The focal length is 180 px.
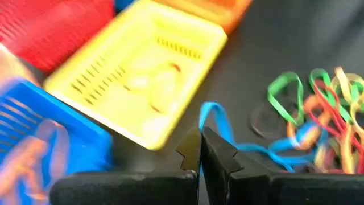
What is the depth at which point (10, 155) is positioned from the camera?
18.3 cm

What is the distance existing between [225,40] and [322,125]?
0.168 m

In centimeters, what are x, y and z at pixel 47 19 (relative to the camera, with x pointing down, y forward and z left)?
(-9.7, 20.7, 15.4)

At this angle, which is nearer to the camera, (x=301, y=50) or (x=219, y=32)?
(x=219, y=32)

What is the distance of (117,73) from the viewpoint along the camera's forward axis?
0.227 meters

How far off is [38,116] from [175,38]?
0.592 feet

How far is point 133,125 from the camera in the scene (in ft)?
0.673

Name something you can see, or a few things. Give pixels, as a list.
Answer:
- blue band [218, 123]

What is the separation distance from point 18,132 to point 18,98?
0.124 feet

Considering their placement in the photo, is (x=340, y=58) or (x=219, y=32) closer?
(x=219, y=32)

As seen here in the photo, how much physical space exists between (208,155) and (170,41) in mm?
200

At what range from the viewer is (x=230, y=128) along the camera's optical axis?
209 mm

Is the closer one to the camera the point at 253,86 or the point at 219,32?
the point at 219,32

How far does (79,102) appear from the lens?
0.191 meters

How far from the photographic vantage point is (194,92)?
23.1 centimetres

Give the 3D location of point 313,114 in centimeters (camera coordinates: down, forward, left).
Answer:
(1.1, 21.5, -15.3)

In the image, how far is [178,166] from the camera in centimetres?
6.2

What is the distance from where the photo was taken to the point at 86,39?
10.31 inches
